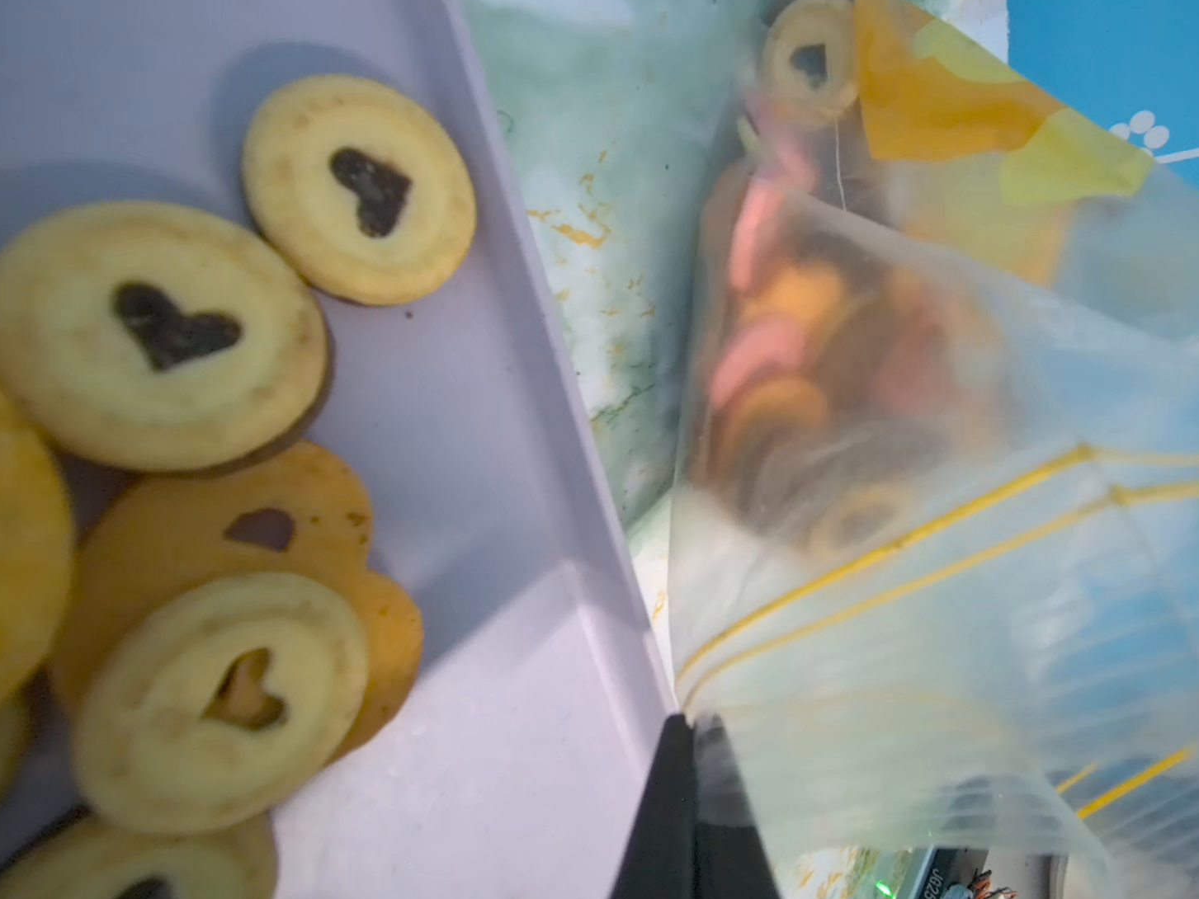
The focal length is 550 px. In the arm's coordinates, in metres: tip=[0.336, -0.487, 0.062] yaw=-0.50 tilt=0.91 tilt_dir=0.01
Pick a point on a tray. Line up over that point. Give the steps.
Tray: at (58, 87)
Spot straight below the gripper: (546, 668)
Gap right in the image ≈ -0.066 m
Gap up in the image ≈ 0.090 m
Image right, in the arm's axes = (cos(yaw), sin(yaw)) = (cos(-0.50), sin(-0.50)) = (0.878, -0.479)
Image up, in the arm's axes = (-sin(yaw), cos(yaw)) = (0.479, 0.878)
Move = gap right * image right + gap up * image up = -0.066 * (0.878, -0.479) + 0.090 * (0.479, 0.878) = (-0.015, 0.111) m
New position = tip + move = (0.336, -0.487) + (-0.015, 0.111) = (0.321, -0.376) m
Length of the move = sqrt((-0.015)^2 + 0.111^2) = 0.112 m
Lined up to begin with (within 0.02 m)? 0.112 >= 0.02, so no
